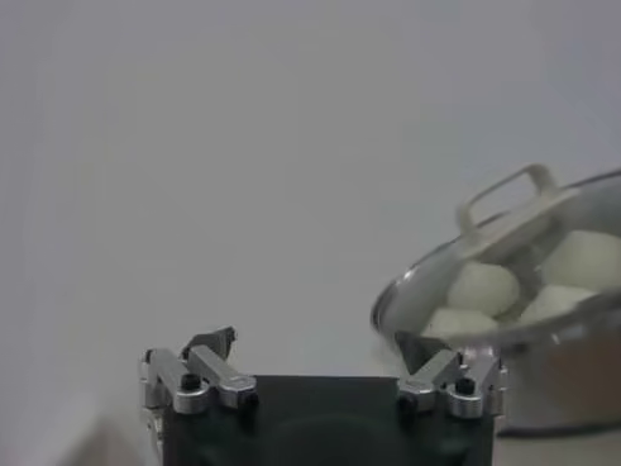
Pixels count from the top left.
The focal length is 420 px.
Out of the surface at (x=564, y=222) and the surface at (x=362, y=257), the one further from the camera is the surface at (x=362, y=257).
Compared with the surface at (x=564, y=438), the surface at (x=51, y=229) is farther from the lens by 0.43 m.
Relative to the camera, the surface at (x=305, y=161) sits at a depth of 0.69 m.
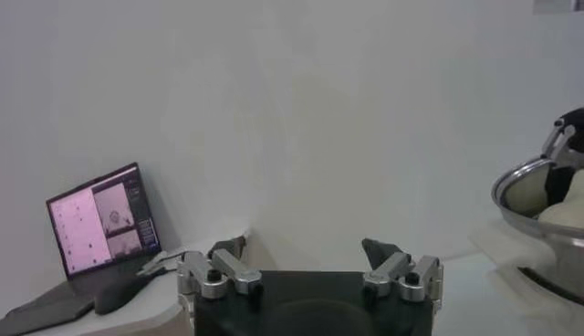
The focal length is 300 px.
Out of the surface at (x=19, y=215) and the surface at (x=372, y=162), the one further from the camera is the surface at (x=19, y=215).
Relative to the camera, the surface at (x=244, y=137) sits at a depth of 0.73 m.
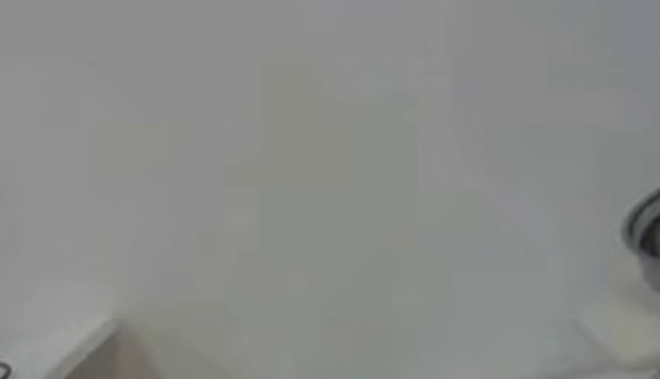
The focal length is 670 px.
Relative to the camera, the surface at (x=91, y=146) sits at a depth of 0.72 m.
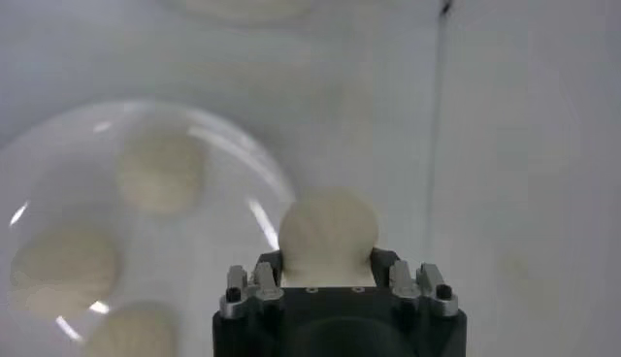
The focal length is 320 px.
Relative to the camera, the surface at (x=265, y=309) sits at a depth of 0.15 m.
